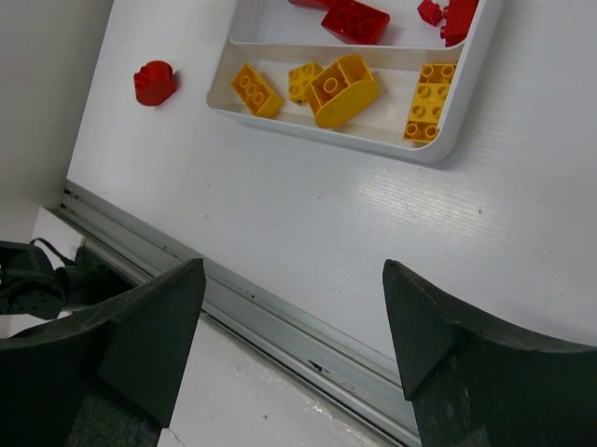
Question: As seen in the photo, which lies farther from the camera: the surface at (294,162) or the surface at (105,421)?
Answer: the surface at (294,162)

Question: What distance separates the surface at (151,258) from the camera?
Answer: 20.0 in

Question: Can you tell me which is farther away, the surface at (543,349) or the surface at (574,210)?
Answer: the surface at (574,210)

Question: How far are the surface at (574,210) and the surface at (105,421) from each other?
Answer: 11.0 in

Question: Give the depth of the surface at (81,154) relative to the camera.
Answer: 26.0 in

Question: What is the distance between the camera and the surface at (408,361)?
Answer: 4.4 in

Question: I'd like to know the distance between the surface at (408,361) and the surface at (543,349).
Answer: 2.2 in

